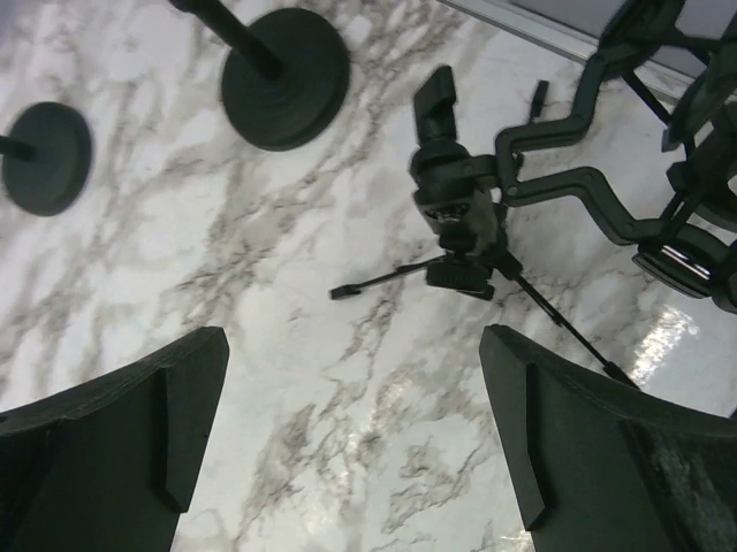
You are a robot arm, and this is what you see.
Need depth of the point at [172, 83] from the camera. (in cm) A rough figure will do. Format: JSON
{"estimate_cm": 39}

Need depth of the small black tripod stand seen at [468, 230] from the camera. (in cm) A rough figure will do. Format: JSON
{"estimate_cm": 21}

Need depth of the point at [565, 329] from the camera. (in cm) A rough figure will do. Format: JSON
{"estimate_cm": 28}

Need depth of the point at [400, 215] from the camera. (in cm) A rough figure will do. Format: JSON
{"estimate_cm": 32}

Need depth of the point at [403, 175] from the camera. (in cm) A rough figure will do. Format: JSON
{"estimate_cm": 32}

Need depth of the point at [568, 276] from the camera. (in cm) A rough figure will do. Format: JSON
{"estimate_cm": 28}

